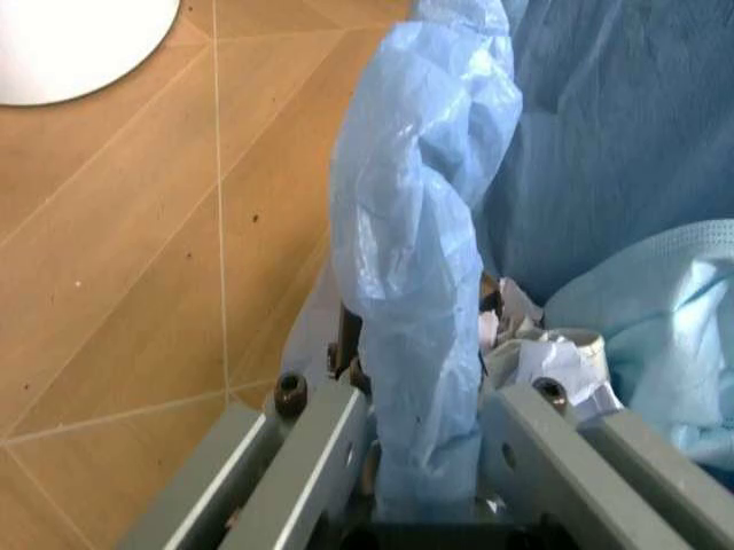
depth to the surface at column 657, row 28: 147 mm
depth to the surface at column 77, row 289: 399 mm
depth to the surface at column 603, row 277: 178 mm
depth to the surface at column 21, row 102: 459 mm
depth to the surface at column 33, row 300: 390 mm
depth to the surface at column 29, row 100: 460 mm
